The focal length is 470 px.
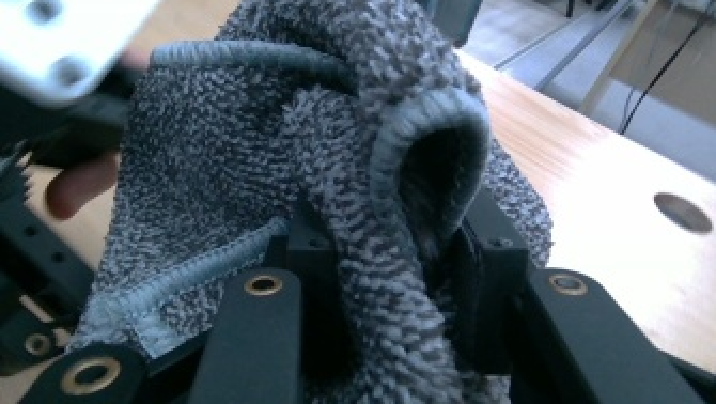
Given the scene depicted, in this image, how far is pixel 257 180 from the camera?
0.317 feet

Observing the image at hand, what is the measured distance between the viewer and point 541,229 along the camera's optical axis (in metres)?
0.100

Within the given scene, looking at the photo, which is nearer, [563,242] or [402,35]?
[402,35]

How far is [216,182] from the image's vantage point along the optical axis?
0.101 meters

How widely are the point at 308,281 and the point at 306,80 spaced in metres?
0.041

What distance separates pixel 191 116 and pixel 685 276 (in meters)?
0.377

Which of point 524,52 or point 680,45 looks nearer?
point 680,45

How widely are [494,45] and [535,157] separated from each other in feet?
6.284

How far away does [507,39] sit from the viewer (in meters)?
2.235

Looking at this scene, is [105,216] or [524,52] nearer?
[105,216]

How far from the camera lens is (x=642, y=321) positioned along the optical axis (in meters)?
0.303

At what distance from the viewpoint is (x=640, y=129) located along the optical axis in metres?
1.478

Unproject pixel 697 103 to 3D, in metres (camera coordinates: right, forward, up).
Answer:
(0.986, 1.348, 0.286)

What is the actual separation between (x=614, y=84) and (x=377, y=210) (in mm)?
1668

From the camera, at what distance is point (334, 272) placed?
0.250 feet

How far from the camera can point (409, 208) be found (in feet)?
0.269

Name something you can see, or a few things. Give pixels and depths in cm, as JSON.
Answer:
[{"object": "stitched hem", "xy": [385, 165], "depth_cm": 7.4}]

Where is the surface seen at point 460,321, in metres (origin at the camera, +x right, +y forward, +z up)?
(0.018, 0.081, -0.020)
